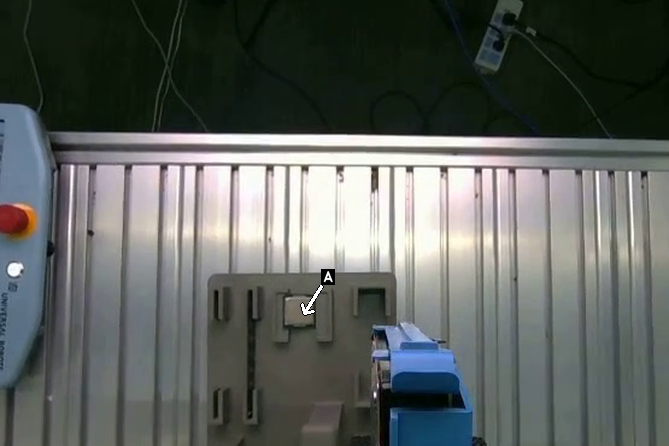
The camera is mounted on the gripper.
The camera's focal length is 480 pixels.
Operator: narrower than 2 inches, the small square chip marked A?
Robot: Yes.
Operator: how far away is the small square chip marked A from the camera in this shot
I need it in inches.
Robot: 20.5
